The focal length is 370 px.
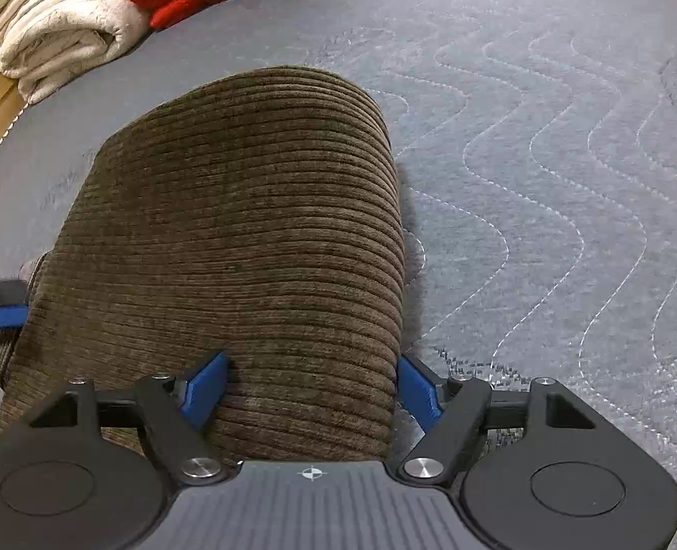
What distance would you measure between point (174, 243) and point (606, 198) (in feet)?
0.92

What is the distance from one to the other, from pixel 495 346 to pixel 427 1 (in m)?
0.50

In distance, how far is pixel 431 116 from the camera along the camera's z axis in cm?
30.6

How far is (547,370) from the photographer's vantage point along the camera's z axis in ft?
0.60

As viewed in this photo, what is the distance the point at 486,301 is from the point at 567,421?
14.1 centimetres

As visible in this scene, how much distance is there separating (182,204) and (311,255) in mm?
76

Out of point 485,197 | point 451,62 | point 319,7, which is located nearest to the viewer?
point 485,197

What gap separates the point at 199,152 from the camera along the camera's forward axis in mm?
173

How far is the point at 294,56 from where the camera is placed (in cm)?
43.4

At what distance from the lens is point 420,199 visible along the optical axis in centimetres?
26.0

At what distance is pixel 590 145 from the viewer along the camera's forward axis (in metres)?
0.24

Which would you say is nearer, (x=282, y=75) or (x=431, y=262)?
(x=282, y=75)

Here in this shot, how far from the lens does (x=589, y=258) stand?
20.3 centimetres

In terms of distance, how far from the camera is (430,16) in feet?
1.33

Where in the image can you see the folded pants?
(242, 234)

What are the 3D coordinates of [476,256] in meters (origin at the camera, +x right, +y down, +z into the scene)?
(0.087, -0.011, 0.228)

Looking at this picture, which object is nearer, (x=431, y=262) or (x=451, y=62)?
(x=431, y=262)

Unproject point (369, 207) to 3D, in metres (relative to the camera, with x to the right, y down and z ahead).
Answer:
(0.013, -0.028, 0.155)
